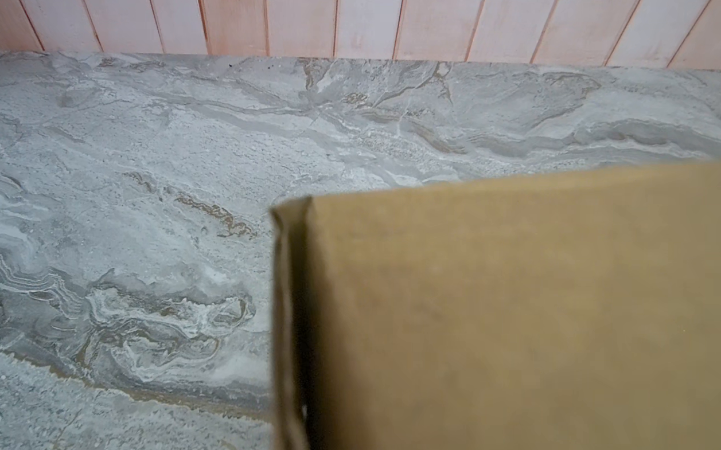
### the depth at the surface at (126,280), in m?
~0.228 metres

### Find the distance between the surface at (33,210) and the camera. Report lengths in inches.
~10.0 inches

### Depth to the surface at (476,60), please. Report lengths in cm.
~44.7 centimetres

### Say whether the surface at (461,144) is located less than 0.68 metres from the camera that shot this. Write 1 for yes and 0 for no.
1

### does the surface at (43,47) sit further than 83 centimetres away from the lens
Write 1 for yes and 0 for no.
0

